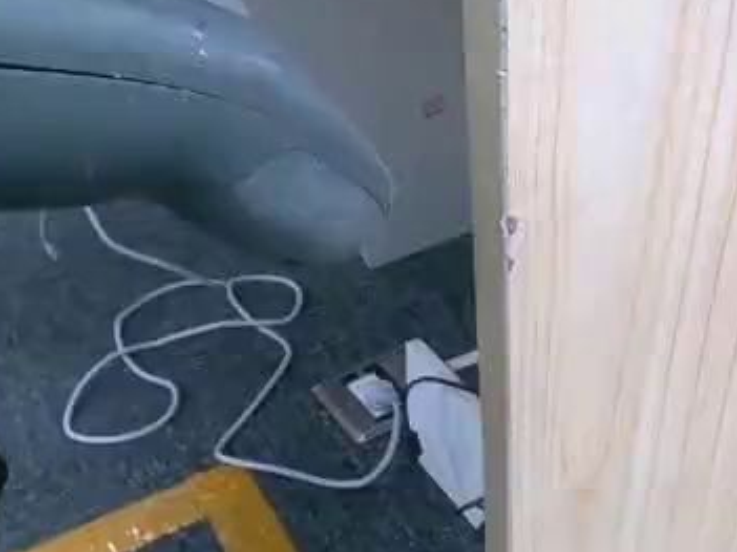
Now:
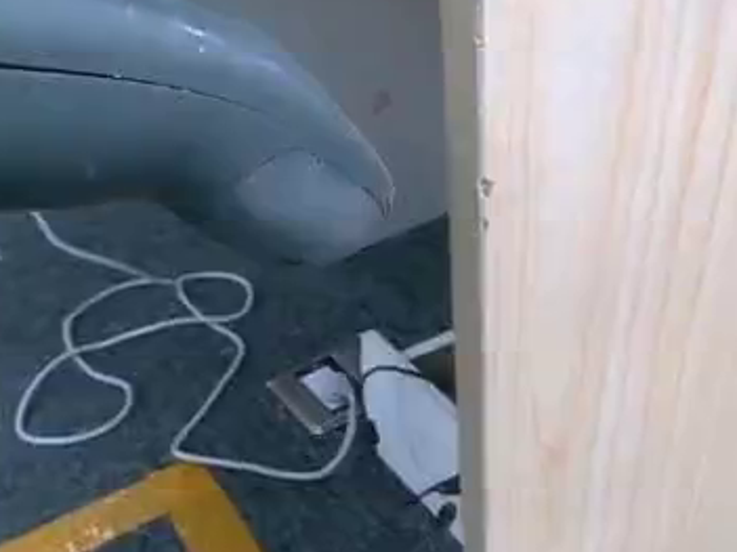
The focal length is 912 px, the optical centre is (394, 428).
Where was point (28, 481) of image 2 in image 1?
[73, 479]
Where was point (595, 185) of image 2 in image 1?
[633, 211]
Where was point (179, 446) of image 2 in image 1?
[222, 448]
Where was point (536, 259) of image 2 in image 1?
[568, 286]
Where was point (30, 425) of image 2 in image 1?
[77, 423]
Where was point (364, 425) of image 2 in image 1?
[407, 434]
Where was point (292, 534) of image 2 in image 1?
[331, 542]
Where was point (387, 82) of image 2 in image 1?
[442, 89]
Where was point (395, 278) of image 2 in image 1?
[442, 287]
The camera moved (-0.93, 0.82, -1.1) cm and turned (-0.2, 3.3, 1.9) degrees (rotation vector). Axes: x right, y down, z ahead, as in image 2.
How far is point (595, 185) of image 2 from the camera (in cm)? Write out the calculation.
In image 1: (633, 211)
Lens distortion: small
Without the rotation = (633, 211) rotated by (0.2, -3.3, -1.9) degrees = (571, 204)
Shift in x = 571 - 595 = -24 px
Pixels from centre = 571 - 394 = 177 px
Depth = (focal length * move right - pixels from centre * move ahead) / shift = (912 * (-0.93) - 177 * (-1.1)) / (-24) = (-848.16 - (-194.7)) / (-24) = -653.46 / (-24) = 27.2 cm
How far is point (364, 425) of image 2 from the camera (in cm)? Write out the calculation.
In image 1: (407, 434)
Lens distortion: small
Without the rotation = (407, 434) rotated by (0.2, -3.3, -1.9) degrees = (355, 431)
Shift in x = 355 - 364 = -9 px, too small to triangulate
Depth ≈ 110.8 cm
